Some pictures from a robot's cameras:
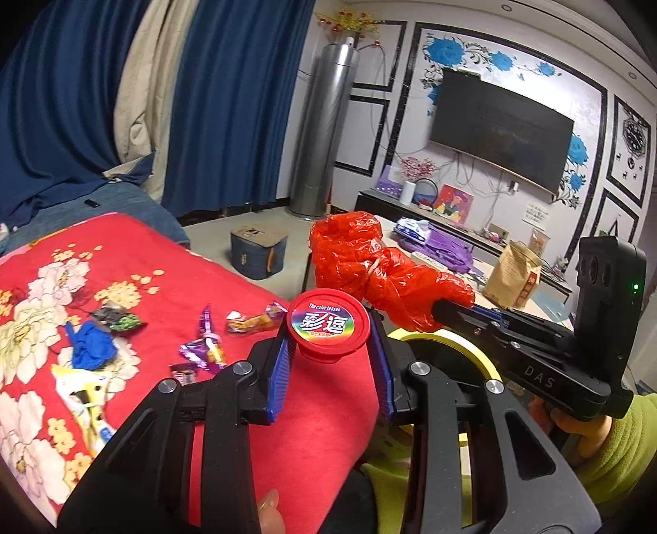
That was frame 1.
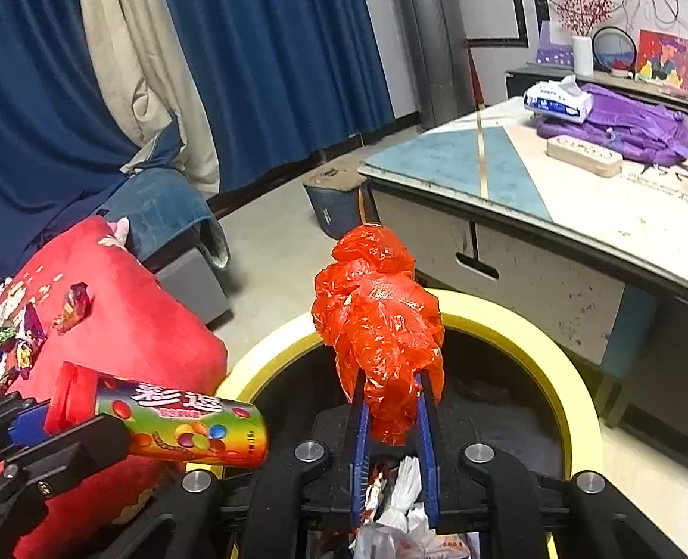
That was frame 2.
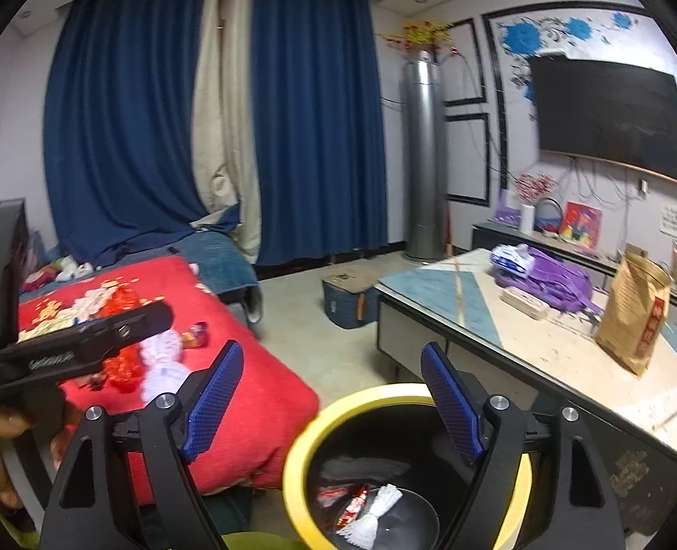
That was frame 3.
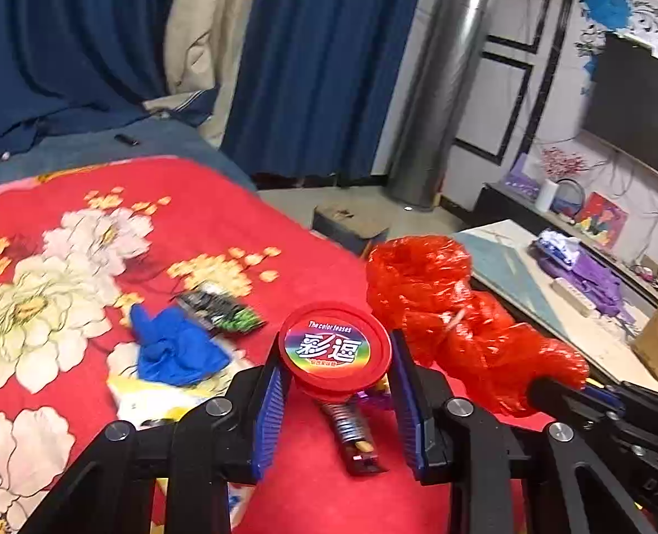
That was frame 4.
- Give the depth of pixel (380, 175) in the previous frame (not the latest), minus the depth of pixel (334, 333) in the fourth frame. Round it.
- 7 ft.
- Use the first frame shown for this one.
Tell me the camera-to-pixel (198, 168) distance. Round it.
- 5 ft.
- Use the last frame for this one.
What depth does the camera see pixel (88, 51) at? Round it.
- 3 ft.
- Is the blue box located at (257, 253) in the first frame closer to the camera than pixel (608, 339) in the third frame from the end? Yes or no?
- No.
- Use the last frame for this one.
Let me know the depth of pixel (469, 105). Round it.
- 7 ft.
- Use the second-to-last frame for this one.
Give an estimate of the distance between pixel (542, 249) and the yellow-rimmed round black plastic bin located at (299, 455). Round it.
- 6 ft.
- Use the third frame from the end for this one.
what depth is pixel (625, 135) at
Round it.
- 2 ft.
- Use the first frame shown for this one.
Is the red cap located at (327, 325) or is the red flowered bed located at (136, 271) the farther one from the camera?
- The red flowered bed.
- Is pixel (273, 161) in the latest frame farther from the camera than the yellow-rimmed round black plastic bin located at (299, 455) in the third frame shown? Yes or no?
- Yes.
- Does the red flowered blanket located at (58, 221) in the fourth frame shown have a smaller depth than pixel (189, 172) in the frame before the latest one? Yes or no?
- Yes.
